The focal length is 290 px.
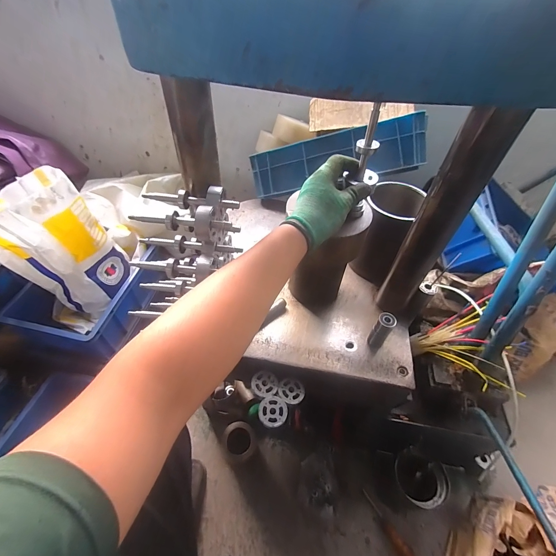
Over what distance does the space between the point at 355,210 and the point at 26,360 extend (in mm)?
1008

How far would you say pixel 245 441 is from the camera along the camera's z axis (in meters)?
0.737

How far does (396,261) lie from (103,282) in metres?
0.811

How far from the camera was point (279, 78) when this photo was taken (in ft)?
0.960

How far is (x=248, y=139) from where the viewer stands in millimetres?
1025

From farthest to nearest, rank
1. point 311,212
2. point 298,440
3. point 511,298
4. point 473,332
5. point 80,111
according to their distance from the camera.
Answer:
point 80,111
point 298,440
point 473,332
point 511,298
point 311,212

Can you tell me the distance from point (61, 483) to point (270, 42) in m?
0.387

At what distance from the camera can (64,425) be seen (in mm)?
213

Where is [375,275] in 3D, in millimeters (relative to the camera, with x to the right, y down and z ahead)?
(223, -5, 673)

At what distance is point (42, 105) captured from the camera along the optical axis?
1.012m

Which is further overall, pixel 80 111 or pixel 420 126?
pixel 80 111

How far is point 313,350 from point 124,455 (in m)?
0.405

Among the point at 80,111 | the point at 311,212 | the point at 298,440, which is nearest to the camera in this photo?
the point at 311,212

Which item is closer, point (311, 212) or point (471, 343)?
point (311, 212)

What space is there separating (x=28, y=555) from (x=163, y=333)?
147 millimetres

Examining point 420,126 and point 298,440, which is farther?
point 298,440

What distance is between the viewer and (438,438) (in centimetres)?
92.0

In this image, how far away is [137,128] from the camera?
1.018 metres

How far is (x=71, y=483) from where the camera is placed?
0.183 meters

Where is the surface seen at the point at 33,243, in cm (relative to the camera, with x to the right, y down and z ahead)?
(-59.7, -8.5, 69.0)

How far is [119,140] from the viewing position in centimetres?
108.6

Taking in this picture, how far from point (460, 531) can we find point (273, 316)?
681 mm

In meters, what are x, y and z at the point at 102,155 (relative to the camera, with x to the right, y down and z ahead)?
(-0.702, -0.491, 1.138)
